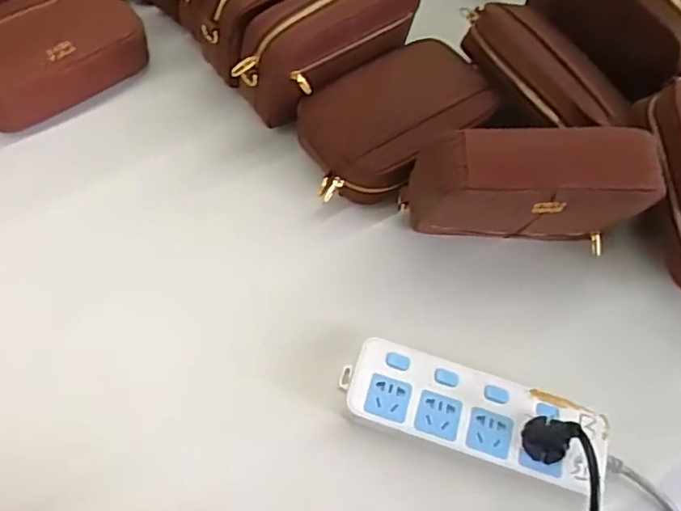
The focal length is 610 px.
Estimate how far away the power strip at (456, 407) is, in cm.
50.3
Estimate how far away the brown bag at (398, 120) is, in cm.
61.2
